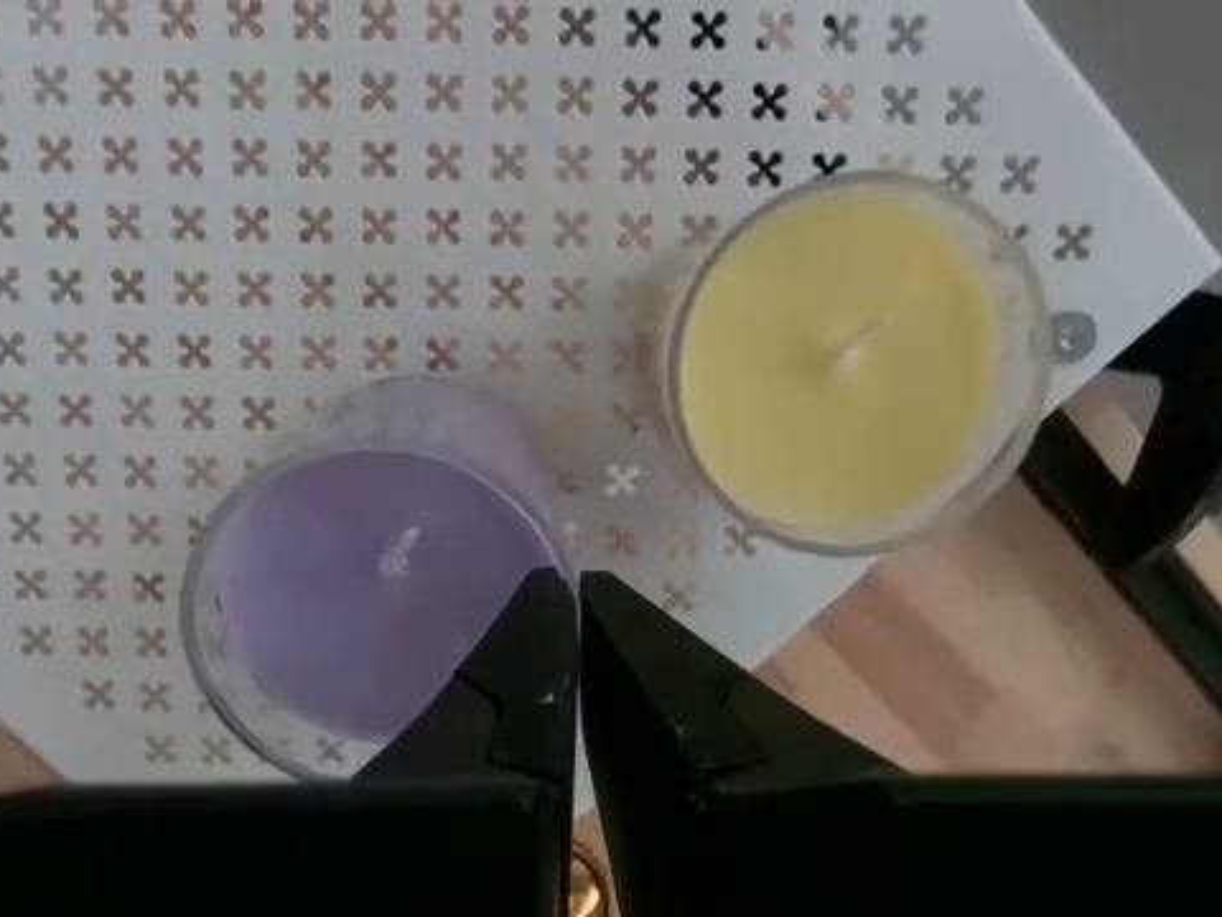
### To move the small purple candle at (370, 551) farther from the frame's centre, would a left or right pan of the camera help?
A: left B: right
B: right

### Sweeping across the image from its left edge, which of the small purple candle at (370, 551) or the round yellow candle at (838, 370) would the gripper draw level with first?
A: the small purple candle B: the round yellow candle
A: the small purple candle

